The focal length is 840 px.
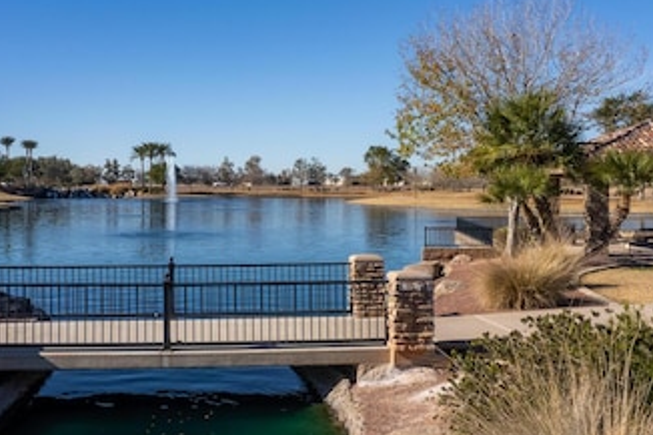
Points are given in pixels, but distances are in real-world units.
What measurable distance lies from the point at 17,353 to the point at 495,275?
901 cm

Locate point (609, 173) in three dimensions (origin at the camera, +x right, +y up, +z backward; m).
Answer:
(7.92, 1.24, -23.83)

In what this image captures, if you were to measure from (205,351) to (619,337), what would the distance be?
6115 mm

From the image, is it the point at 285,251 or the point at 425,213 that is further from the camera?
the point at 425,213

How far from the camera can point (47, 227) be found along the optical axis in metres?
53.7

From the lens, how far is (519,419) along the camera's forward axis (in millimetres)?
6520

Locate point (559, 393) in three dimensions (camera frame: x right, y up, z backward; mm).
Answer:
(1838, -1388, -6767)

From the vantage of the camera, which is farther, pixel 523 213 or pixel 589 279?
pixel 523 213

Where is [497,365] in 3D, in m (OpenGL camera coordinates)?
(1.64, -1.42, -8.21)

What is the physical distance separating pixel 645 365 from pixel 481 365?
5.49 feet

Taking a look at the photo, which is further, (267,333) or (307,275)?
(307,275)

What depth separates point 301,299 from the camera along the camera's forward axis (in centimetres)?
2271

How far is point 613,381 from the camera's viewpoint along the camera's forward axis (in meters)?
6.82

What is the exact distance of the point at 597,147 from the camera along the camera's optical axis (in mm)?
28644

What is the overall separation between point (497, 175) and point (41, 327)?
13.6 m

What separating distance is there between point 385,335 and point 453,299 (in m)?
5.63

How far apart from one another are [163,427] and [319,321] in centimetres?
320

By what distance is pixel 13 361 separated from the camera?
11477 millimetres

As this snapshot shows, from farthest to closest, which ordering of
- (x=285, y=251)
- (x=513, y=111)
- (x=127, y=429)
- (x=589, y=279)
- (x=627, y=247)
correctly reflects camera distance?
(x=285, y=251) > (x=627, y=247) > (x=513, y=111) > (x=589, y=279) > (x=127, y=429)

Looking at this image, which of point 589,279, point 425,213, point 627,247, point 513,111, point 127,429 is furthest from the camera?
point 425,213

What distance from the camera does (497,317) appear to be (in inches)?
597

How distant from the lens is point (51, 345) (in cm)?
1183

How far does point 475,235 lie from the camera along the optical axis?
2929cm
